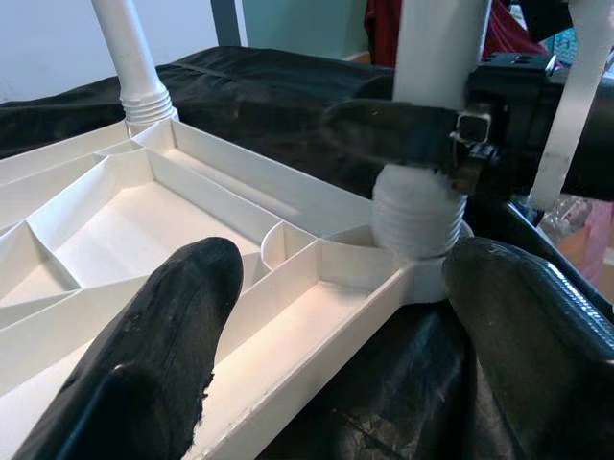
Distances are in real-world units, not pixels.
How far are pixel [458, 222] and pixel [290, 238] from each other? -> approx 97 millimeters
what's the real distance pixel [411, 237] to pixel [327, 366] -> It's about 77 millimeters.
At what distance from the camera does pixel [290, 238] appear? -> 240 millimeters.
